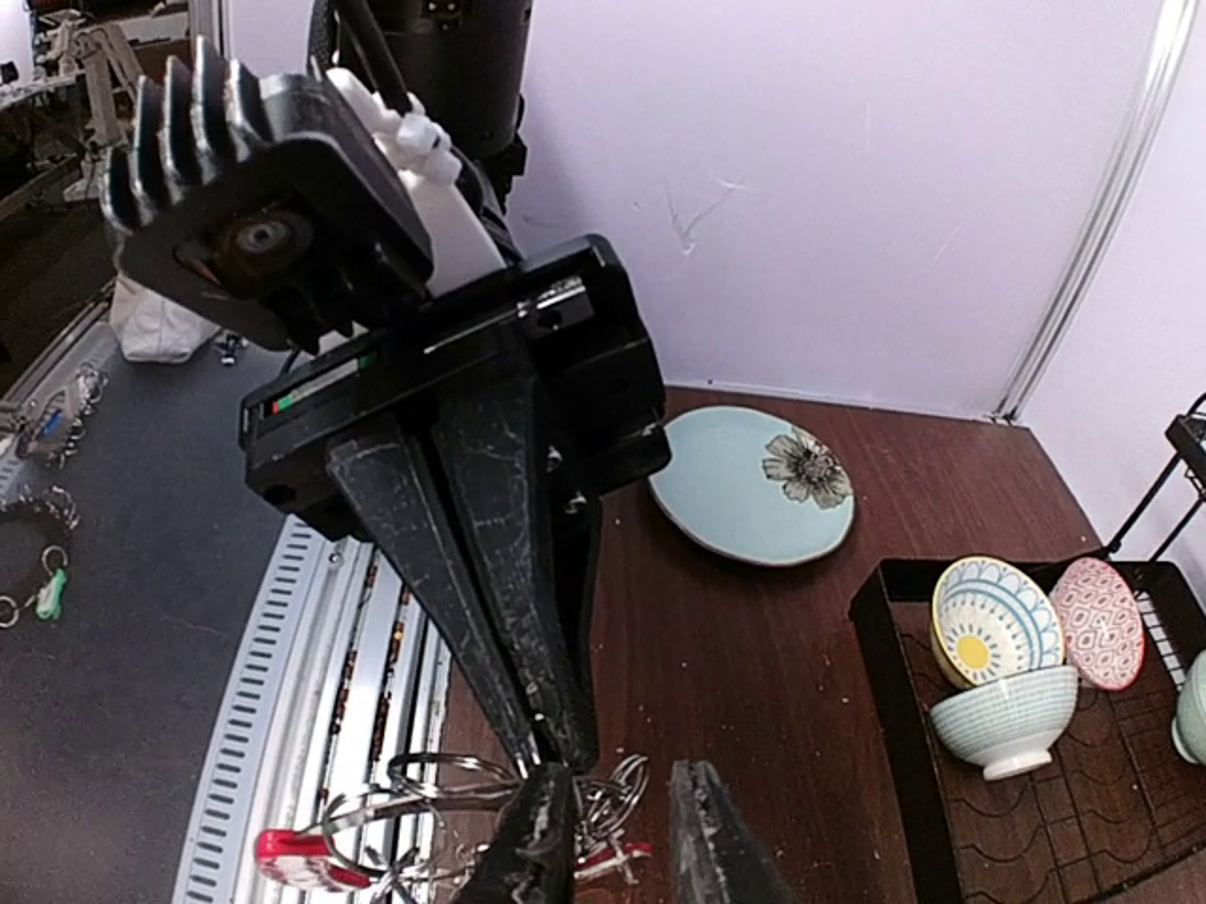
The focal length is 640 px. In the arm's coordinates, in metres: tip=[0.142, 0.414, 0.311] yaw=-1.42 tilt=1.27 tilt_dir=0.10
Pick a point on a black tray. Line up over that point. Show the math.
Black tray: pixel (886, 699)
Going straight down, the gripper lands: below the image
Error right in the image ~ 0.233 m
Error up in the image ~ 0.150 m
Image right, in the arm's axes = (cos(yaw), sin(yaw)) = (cos(-1.42), sin(-1.42)) = (0.150, -0.989)
Image up, in the arm's axes = (-sin(yaw), cos(yaw)) = (0.989, 0.150)
Move = error right * image right + error up * image up = 0.233 * (0.150, -0.989) + 0.150 * (0.989, 0.150) = (0.183, -0.208) m
Target = tip + move = (0.142, 0.414) + (0.183, -0.208) = (0.325, 0.206) m
Distance to move = sqrt(0.183**2 + (-0.208)**2) = 0.277 m
Lined up already (within 0.02 m)? 0.277 >= 0.02, so no
